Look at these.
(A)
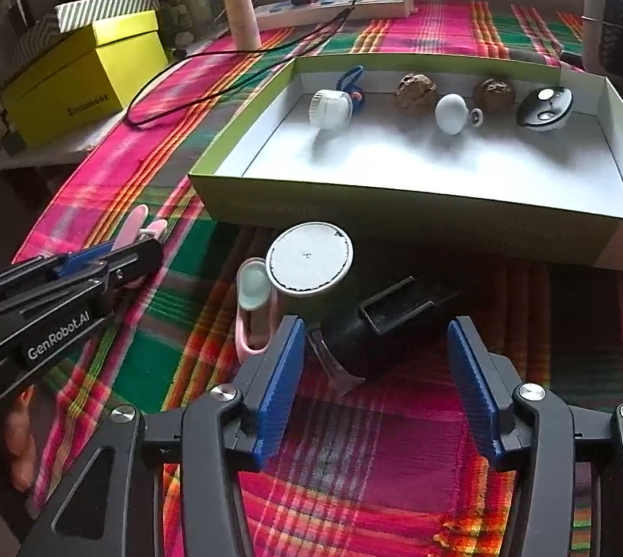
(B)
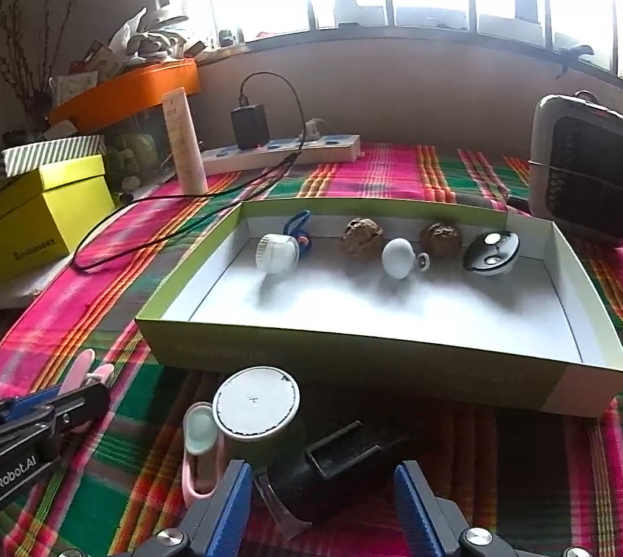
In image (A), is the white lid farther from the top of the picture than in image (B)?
no

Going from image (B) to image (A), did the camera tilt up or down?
down

